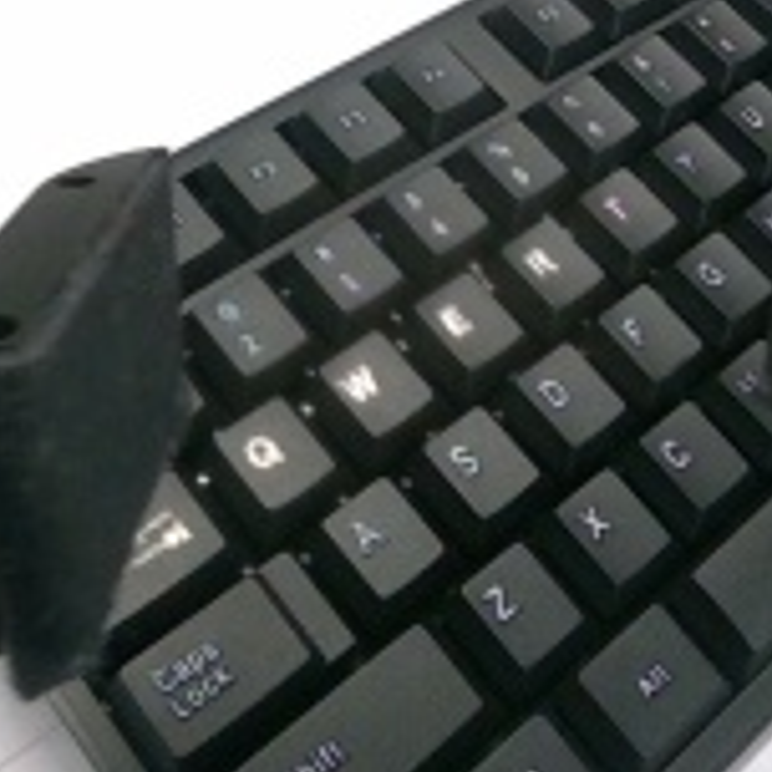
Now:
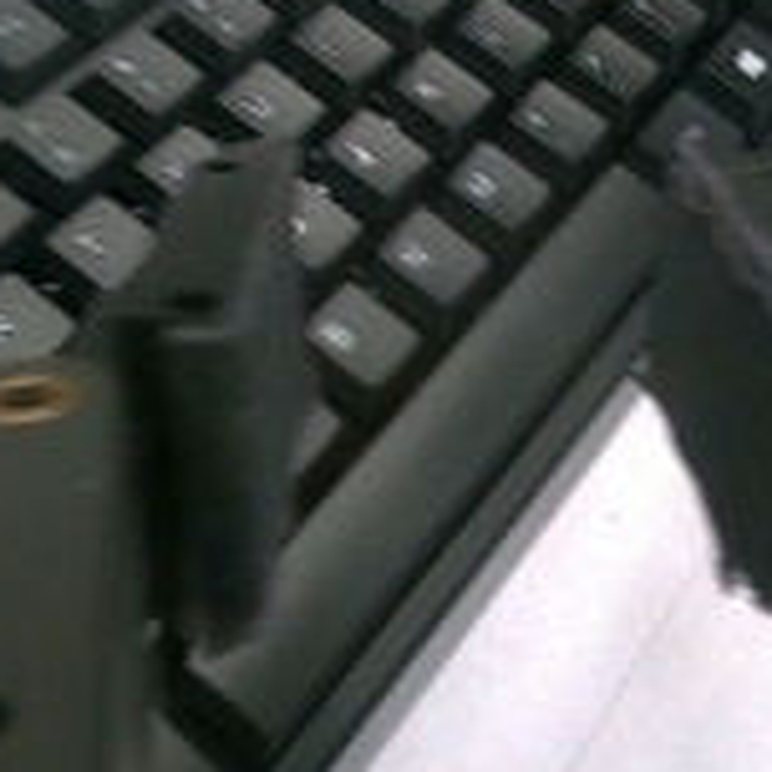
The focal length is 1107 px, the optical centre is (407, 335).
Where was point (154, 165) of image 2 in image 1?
[670, 154]
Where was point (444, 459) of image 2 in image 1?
out of view
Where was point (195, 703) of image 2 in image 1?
[689, 611]
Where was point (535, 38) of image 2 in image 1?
out of view
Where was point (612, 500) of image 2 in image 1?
out of view
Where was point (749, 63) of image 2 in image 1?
out of view
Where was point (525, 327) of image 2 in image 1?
out of view
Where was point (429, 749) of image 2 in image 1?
out of view
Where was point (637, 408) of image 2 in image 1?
out of view
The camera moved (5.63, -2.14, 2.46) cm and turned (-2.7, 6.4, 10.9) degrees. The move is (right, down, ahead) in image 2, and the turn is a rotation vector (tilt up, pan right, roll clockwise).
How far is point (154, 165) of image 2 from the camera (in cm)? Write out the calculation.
In image 1: (670, 154)
Lens distortion: small
Without the rotation = (670, 154) rotated by (2.7, -6.4, -10.9) degrees = (502, 69)
Shift in x = 502 - 154 = 348 px
Pixels from centre = 502 - 407 = 95 px
Depth = (focal length · move right - pixels from centre · move ahead) / shift = (1107 · 5.63 - 95 · 2.46) / 348 = (6232.41 - 233.7) / 348 = 5998.71 / 348 = 17.2 cm
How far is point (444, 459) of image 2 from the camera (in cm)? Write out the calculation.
In image 1: out of view, so can't triangulate
Estimated depth ≈ 16.1 cm
